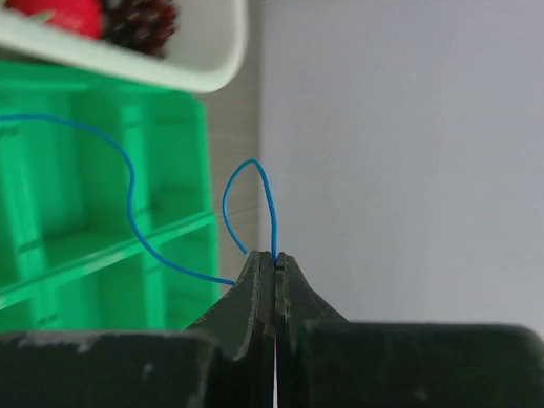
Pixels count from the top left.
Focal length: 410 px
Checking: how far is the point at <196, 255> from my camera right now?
~550 millimeters

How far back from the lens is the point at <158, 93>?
~515 millimeters

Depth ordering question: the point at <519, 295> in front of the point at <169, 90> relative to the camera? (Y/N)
N

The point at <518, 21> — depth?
~628 millimeters

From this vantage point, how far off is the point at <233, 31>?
~449 millimeters

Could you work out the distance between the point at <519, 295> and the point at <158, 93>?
~638 millimeters

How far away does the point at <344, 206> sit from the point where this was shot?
~781 millimeters

